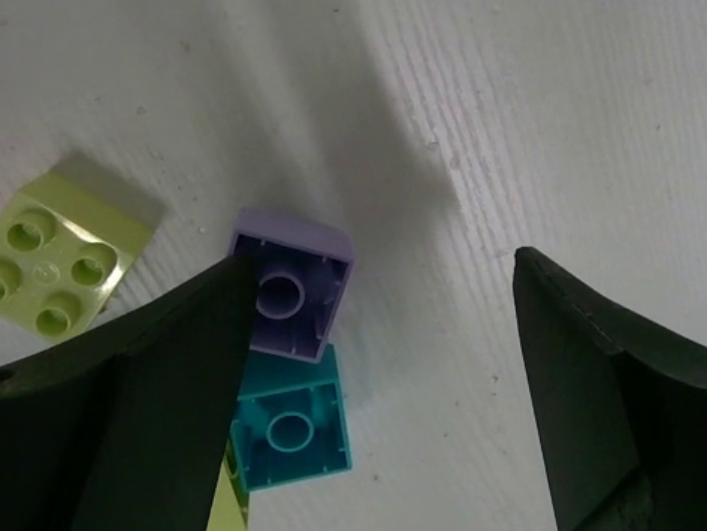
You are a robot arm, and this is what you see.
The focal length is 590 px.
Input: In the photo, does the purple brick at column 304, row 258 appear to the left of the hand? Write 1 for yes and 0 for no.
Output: 1
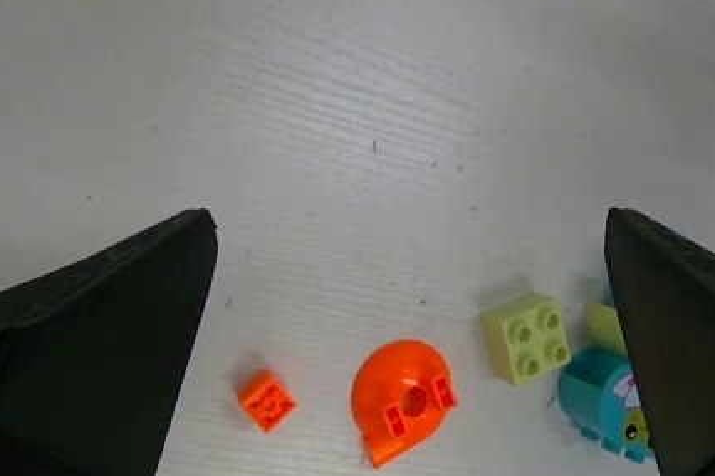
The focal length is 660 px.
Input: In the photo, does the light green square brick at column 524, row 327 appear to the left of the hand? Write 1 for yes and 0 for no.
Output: 0
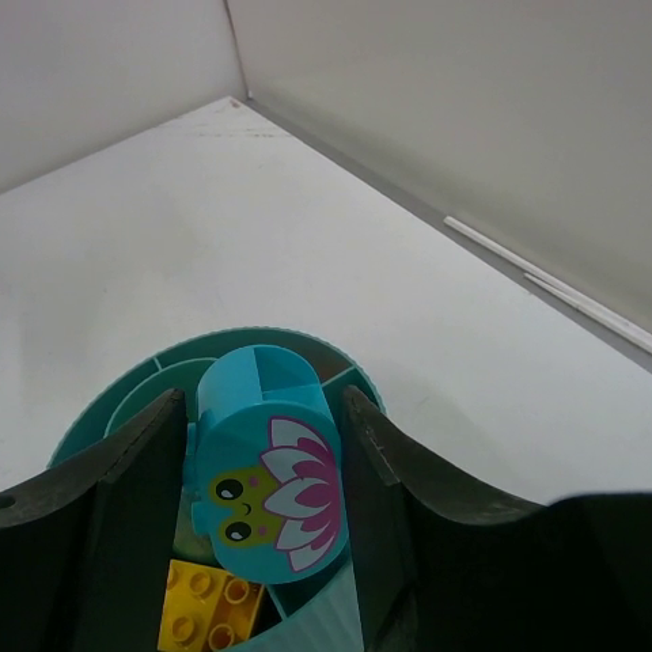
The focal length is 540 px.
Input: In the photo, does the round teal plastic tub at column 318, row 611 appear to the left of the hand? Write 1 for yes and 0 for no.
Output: 0
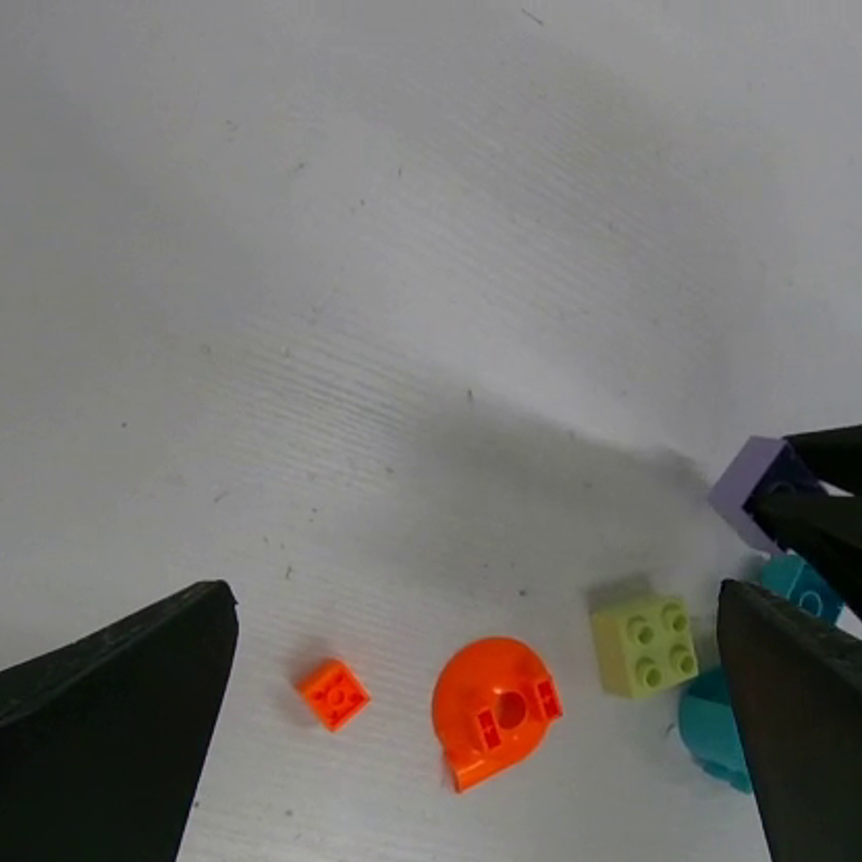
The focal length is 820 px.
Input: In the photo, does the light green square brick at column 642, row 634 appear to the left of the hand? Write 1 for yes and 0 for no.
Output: 0
